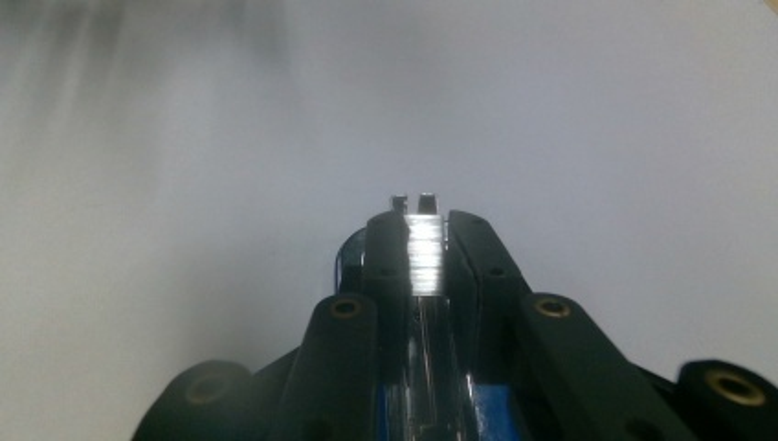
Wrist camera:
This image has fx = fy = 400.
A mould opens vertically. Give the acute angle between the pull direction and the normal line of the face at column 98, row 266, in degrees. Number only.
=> 0
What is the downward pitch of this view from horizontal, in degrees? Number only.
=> 59
